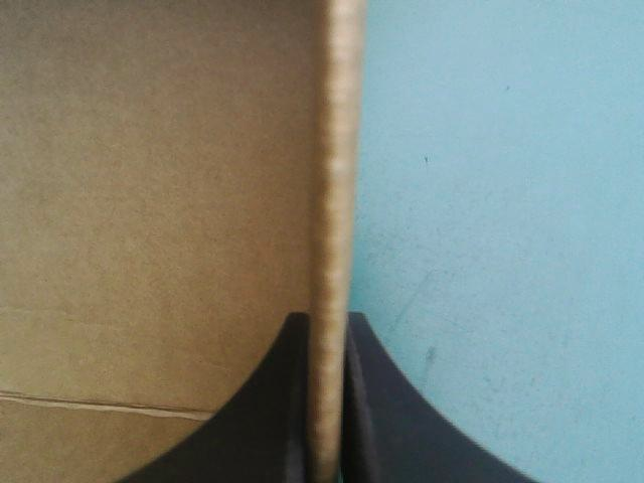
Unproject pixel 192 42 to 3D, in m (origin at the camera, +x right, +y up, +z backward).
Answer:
(-0.041, 0.056, -0.159)

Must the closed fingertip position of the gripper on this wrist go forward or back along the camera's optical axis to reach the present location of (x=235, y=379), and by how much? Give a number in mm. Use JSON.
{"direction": "forward", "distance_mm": 61}

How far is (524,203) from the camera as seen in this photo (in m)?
0.371

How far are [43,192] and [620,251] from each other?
0.360 meters

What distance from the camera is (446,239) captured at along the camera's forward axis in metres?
0.368

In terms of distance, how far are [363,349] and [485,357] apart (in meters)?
0.275

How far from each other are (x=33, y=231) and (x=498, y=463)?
169 millimetres

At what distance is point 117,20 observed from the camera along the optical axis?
0.523 ft

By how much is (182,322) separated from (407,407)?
0.118m

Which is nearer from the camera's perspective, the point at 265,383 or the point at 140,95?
the point at 265,383

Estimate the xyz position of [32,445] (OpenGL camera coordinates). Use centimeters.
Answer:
(-10.8, -8.5, -18.7)

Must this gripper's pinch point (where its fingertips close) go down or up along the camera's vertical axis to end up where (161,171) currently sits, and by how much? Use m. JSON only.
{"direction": "up", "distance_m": 0.048}

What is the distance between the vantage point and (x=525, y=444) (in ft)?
1.076

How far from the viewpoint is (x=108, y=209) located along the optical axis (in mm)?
172

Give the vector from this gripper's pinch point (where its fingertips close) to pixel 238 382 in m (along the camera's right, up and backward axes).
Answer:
(-0.031, -0.028, -0.061)

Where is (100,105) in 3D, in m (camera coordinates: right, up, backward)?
(-0.072, 0.037, -0.165)

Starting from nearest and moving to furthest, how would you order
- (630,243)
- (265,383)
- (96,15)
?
(265,383), (96,15), (630,243)

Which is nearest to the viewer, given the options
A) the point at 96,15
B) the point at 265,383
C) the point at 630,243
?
the point at 265,383

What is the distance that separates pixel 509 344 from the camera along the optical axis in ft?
1.133

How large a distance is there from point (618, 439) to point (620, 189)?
6.77 inches

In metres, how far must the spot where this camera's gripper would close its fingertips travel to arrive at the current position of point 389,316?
0.242

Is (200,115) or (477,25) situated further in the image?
(477,25)

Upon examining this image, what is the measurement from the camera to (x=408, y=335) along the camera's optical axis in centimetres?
35.2

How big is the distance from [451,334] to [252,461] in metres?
0.309

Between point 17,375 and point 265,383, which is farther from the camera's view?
point 17,375

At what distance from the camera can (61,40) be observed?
0.531 feet

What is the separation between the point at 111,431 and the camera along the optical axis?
7.31 inches
